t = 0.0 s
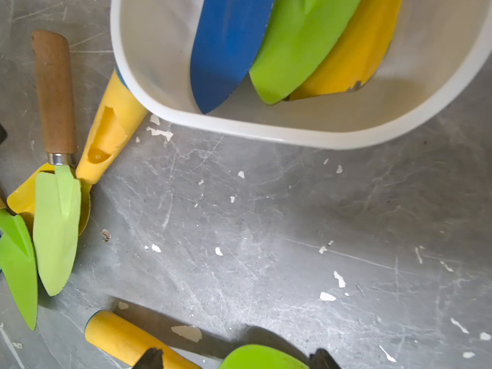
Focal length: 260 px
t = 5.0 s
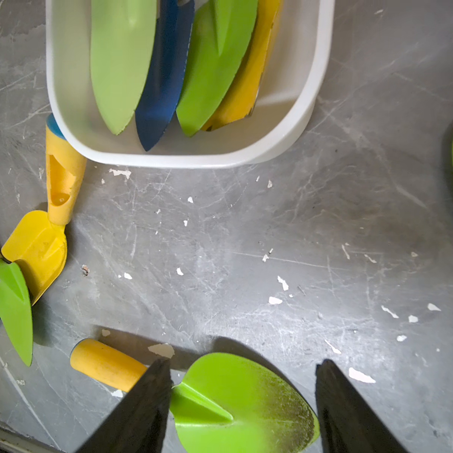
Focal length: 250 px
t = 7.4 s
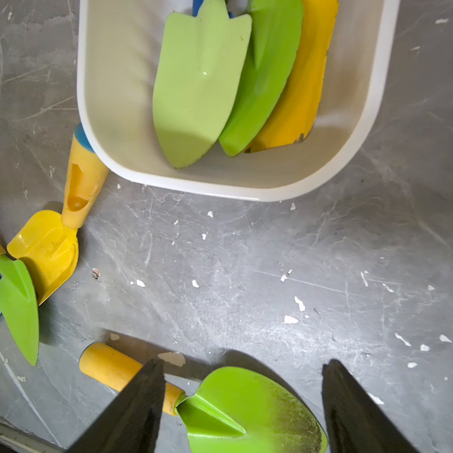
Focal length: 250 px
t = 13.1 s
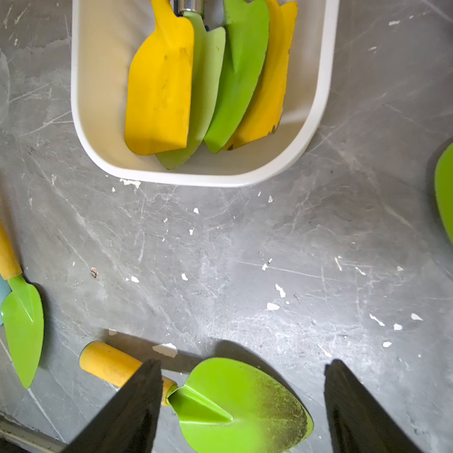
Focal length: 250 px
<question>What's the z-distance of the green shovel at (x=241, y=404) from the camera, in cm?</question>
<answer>19.3 centimetres</answer>
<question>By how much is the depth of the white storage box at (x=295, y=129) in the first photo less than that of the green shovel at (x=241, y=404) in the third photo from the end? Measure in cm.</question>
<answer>6.9 centimetres</answer>
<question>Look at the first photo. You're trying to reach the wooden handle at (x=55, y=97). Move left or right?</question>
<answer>left</answer>
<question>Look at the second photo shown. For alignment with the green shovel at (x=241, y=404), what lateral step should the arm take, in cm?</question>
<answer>right: 0.4 centimetres</answer>
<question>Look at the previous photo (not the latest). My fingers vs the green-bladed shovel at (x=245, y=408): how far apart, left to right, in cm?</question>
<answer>right: 0.7 centimetres</answer>
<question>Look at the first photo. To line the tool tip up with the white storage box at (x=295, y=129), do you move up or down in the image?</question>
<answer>up</answer>
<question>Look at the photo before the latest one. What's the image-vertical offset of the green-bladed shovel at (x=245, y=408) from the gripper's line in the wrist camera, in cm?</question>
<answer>down: 10.5 centimetres</answer>
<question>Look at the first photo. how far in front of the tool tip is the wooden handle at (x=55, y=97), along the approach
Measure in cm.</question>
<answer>14.8 centimetres</answer>
